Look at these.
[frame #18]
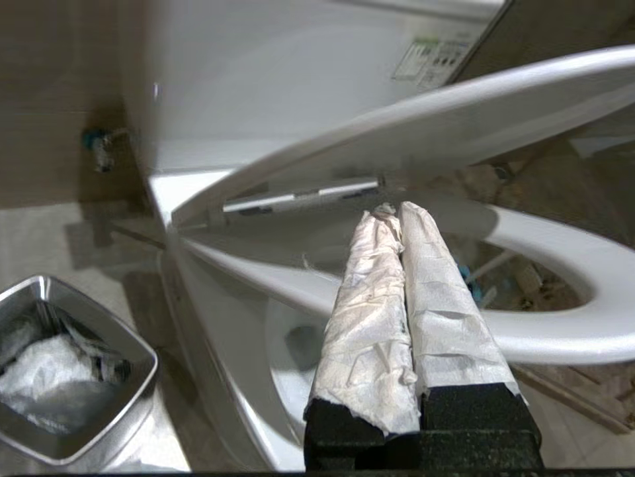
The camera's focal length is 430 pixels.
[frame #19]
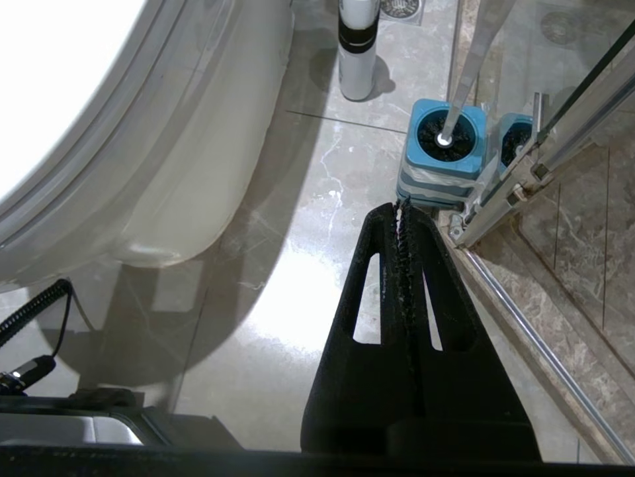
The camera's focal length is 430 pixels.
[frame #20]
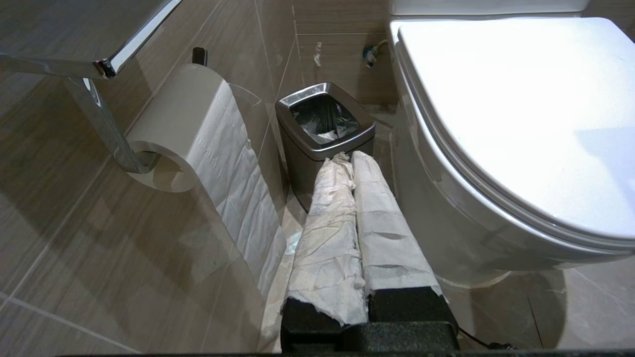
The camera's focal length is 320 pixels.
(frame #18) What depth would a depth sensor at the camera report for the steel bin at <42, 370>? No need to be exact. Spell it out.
Sixty-eight centimetres
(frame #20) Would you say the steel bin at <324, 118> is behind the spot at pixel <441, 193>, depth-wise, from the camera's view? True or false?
True
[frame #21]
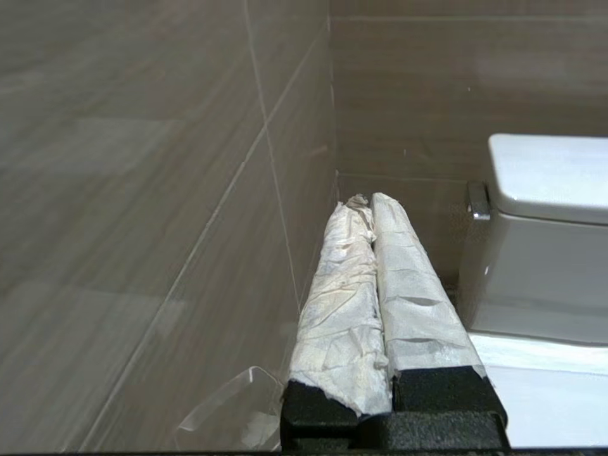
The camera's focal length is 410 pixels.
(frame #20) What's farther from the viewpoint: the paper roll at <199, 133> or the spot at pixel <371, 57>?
The spot at pixel <371, 57>
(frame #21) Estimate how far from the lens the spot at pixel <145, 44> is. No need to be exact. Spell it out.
Twenty-four centimetres
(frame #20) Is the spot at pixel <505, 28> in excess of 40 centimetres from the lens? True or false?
True
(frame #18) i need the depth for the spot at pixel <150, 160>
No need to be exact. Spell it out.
Fifty-six centimetres
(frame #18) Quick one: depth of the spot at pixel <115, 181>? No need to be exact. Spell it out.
Ninety-six centimetres
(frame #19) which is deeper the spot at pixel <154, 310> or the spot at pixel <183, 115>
The spot at pixel <154, 310>
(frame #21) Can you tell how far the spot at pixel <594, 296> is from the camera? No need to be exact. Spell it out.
Sixty centimetres
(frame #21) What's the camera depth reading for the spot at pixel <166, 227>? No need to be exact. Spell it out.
Twenty-seven centimetres
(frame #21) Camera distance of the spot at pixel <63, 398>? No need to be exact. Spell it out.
Nineteen centimetres
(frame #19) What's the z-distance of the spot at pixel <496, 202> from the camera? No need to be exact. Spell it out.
Forty-six centimetres
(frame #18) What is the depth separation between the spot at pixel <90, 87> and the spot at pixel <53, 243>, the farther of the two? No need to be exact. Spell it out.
Nineteen centimetres
